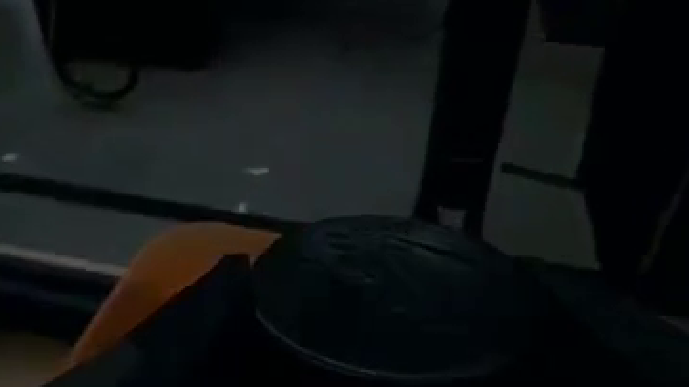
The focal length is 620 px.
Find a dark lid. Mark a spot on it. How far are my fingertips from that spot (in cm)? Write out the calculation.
Where the fingertips would meet: at (395, 281), depth ≈ 10.9 cm
Dark lid: at (396, 304), depth ≈ 8.8 cm
Forward = object depth − fingertip depth = 8.8 − 10.9 = -2.1 cm
Right of the fingertips ≈ -0.2 cm
Down from the fingertips ≈ 0.0 cm
Total distance = √(forward² + right² + down²) = √((-2.1)² + (-0.2)² + 0.0²) = 2.1 cm
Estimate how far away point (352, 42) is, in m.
2.596
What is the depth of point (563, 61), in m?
2.631
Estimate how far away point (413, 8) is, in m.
2.974
